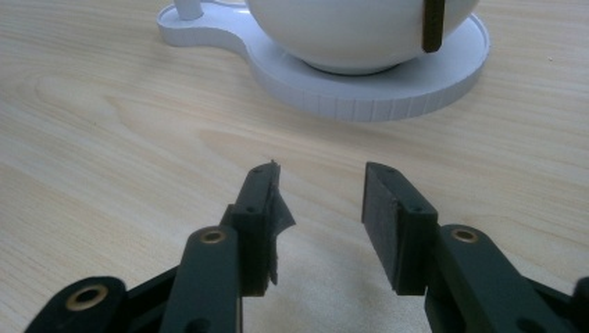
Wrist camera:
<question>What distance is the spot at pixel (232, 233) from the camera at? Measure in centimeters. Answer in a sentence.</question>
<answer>The range from the camera to the spot at pixel (232, 233) is 6.8 cm.</answer>
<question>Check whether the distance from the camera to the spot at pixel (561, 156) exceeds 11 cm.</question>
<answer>yep</answer>
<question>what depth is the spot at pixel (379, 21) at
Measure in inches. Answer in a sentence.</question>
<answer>The spot at pixel (379, 21) has a depth from the camera of 5.2 in.</answer>
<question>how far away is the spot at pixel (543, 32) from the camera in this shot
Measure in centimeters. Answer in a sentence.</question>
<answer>Relative to the camera, the spot at pixel (543, 32) sits at a depth of 23.0 cm.</answer>
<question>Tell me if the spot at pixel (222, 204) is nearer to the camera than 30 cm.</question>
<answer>yep</answer>
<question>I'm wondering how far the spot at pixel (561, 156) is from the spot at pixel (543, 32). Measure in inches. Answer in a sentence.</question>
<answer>The distance separating the spot at pixel (543, 32) and the spot at pixel (561, 156) is roughly 5.4 in.</answer>
